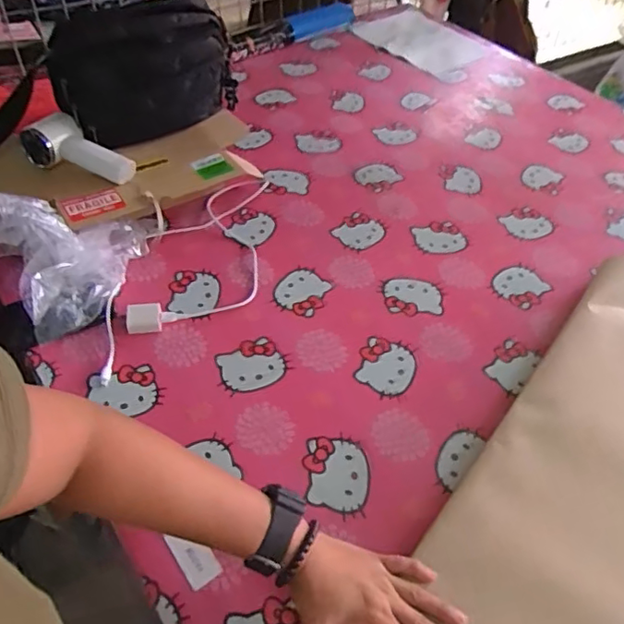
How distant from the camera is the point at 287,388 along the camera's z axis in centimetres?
69.1

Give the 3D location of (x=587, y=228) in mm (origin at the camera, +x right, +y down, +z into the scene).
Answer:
(443, -134, 933)

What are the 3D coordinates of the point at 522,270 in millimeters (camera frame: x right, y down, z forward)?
(308, -60, 851)

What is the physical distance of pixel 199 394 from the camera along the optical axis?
0.68m

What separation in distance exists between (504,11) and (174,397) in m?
1.56

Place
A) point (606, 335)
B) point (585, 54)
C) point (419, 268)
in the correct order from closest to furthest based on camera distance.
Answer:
point (606, 335) → point (419, 268) → point (585, 54)

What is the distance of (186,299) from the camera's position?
0.78 metres

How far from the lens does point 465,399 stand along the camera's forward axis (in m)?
0.70

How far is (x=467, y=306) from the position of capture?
795 millimetres

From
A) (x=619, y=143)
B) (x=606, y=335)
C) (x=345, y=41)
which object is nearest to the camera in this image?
(x=606, y=335)

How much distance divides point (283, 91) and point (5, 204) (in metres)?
0.66

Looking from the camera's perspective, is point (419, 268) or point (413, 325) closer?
point (413, 325)

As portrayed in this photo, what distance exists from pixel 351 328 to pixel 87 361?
12.88 inches

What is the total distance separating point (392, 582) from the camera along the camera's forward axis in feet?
1.62

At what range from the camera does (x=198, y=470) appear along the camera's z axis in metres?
0.44

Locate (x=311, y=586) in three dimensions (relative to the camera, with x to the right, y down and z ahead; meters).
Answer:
(0.000, 0.217, 0.458)

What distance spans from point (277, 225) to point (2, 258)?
1.272 feet

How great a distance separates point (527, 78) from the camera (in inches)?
51.74

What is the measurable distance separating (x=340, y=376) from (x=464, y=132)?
0.64 metres

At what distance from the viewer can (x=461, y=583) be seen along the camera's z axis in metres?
0.51

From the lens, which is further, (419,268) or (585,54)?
(585,54)

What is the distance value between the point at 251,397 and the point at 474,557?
295 millimetres

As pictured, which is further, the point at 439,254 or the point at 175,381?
the point at 439,254
